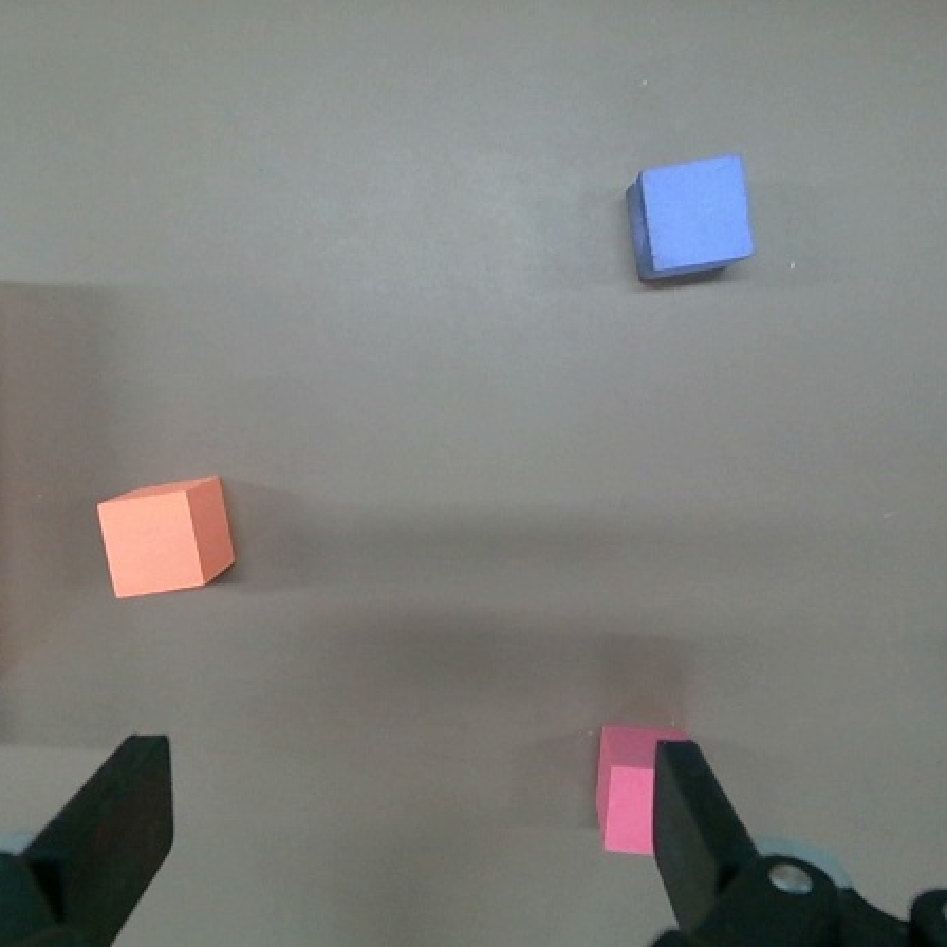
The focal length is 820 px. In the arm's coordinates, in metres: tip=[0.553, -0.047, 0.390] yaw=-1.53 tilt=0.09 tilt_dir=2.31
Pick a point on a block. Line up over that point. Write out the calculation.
Block: pixel (168, 533)
Going straight down, the gripper lands at: (492, 455)
Error right in the image ≈ -0.202 m
Error up in the image ≈ -0.038 m
Image right, in the arm's axes = (cos(yaw), sin(yaw)) = (cos(-1.53), sin(-1.53)) = (0.041, -0.999)
Image up, in the arm's axes = (-sin(yaw), cos(yaw)) = (0.999, 0.041)
Move = error right × image right + error up × image up = -0.202 × (0.041, -0.999) + (-0.038) × (0.999, 0.041) = (-0.046, 0.200) m
New position = tip + move = (0.553, -0.047) + (-0.046, 0.200) = (0.507, 0.153) m
Length of the move = √((-0.046)² + 0.200²) = 0.205 m
Lined up before the move (within 0.02 m)? 0.205 ≥ 0.02, so no
